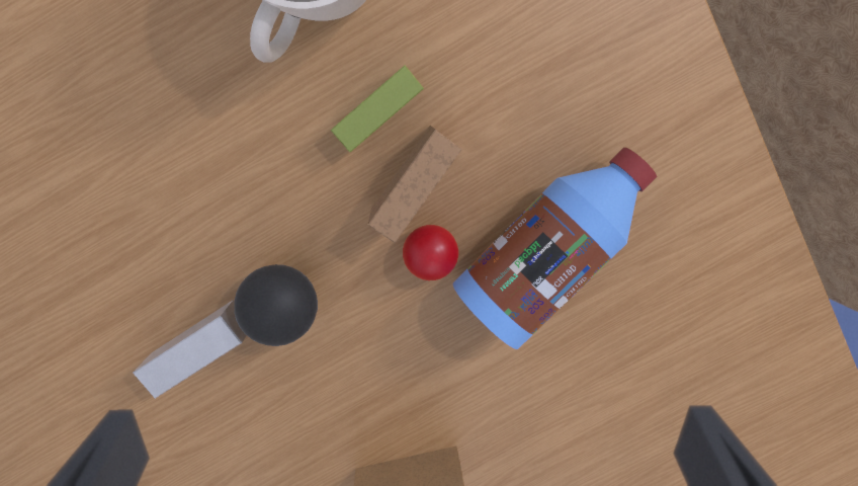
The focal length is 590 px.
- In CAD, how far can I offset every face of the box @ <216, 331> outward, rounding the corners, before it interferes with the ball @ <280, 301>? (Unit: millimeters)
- About 6 millimetres
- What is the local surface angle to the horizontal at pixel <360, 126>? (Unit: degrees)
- About 0 deg
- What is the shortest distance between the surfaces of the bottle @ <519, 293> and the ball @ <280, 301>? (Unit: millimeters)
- About 96 millimetres
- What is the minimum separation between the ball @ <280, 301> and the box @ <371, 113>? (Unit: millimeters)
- About 90 millimetres
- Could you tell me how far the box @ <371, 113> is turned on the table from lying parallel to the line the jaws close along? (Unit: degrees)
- About 40 deg
